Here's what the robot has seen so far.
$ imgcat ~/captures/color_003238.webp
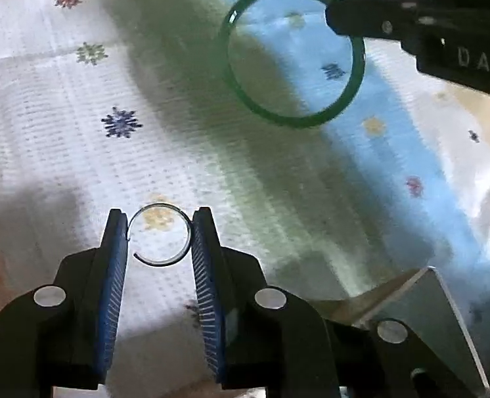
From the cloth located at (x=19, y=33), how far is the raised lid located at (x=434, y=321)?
Roughly 30.9 centimeters.
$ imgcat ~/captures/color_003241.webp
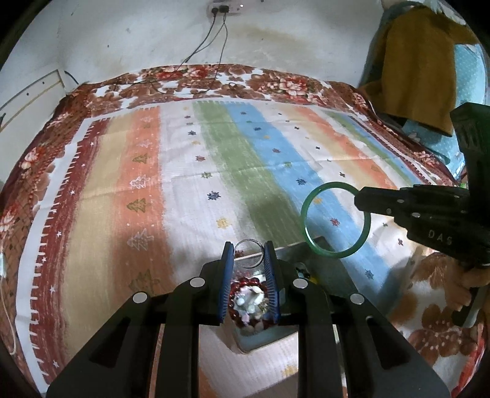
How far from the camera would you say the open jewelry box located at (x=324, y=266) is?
Looks like 21.7 centimeters.
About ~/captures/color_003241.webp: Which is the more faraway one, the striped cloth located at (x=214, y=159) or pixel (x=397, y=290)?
The striped cloth located at (x=214, y=159), it's more distant.
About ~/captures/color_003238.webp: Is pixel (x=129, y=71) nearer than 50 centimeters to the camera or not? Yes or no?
Yes.
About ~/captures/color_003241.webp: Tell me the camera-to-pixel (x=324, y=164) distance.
I'd estimate 46.0 centimeters.
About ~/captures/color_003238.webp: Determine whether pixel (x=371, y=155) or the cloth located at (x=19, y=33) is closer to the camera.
That's the cloth located at (x=19, y=33).
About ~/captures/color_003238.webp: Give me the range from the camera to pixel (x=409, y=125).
Somewhere near 34.1 centimeters.
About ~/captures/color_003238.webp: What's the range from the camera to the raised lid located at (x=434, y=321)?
Estimated at 19.6 centimeters.
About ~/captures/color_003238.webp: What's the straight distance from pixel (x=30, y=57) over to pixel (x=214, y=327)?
approx 22.0 centimeters
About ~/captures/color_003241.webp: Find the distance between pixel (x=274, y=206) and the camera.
The camera is 33.4 centimeters from pixel (x=274, y=206).
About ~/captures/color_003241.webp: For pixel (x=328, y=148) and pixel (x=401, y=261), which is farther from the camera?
Pixel (x=328, y=148) is more distant.
